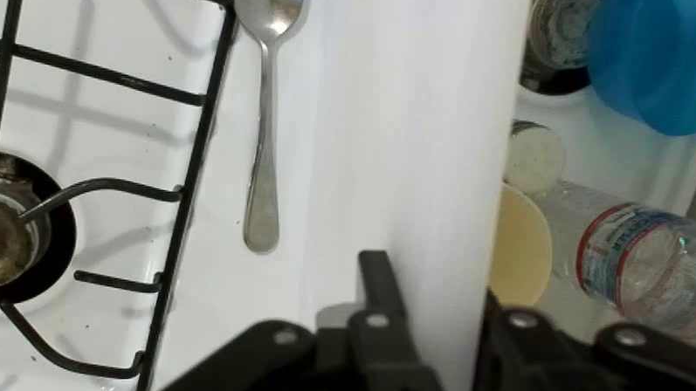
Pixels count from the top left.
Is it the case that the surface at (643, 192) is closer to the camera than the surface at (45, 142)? no
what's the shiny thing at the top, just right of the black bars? it's a metal spoon.
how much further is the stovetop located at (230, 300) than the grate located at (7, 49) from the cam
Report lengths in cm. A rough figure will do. I'd say 8 cm.
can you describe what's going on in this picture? a white stovetop is seen from above, with a black grate over a burner on the left and some metal cutlery lying beside it. on the right there's a clear plastic bottle, a pale yellow round item and something blue. dark gripper parts show along the bottom edge.
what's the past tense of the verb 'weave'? wove
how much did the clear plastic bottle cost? can't tell from the photo
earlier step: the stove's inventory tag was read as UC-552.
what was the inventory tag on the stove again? UC-552
